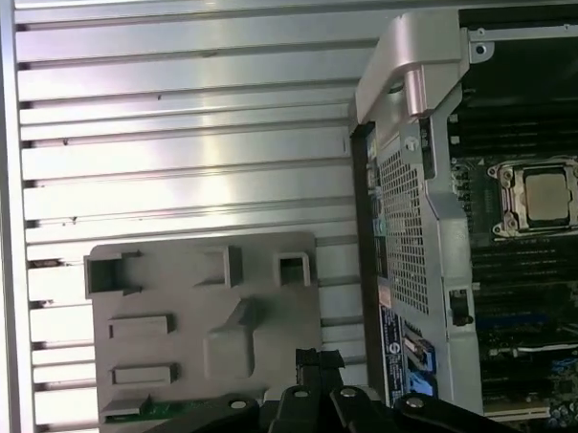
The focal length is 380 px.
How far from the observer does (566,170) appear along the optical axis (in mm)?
356

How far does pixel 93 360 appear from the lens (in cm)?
36.6

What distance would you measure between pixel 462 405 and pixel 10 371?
0.403m

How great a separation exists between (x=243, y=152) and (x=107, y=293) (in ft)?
0.588

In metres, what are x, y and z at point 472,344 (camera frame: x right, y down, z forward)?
(0.100, 0.070, 0.203)

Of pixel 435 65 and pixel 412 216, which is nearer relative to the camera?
pixel 435 65

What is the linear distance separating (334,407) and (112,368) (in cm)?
32.0

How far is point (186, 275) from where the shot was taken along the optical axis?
364mm

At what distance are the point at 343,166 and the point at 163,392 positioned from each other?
27.8 centimetres

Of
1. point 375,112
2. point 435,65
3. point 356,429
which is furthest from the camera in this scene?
point 375,112

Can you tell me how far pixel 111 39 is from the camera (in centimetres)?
38.3

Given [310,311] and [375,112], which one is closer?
[375,112]

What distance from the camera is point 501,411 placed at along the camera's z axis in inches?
13.28

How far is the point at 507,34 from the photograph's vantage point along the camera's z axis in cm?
21.5

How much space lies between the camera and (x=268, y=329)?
36.3cm

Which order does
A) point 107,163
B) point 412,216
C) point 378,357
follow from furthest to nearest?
point 107,163, point 378,357, point 412,216

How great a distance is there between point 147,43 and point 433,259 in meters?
0.344

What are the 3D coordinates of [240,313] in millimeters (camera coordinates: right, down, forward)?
(-37, 74, 288)

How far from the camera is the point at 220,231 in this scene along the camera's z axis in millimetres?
374

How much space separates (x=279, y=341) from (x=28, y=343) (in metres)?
0.245

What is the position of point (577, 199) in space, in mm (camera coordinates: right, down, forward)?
(276, -17, 355)

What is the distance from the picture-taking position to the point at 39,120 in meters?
0.379

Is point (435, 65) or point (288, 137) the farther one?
point (288, 137)
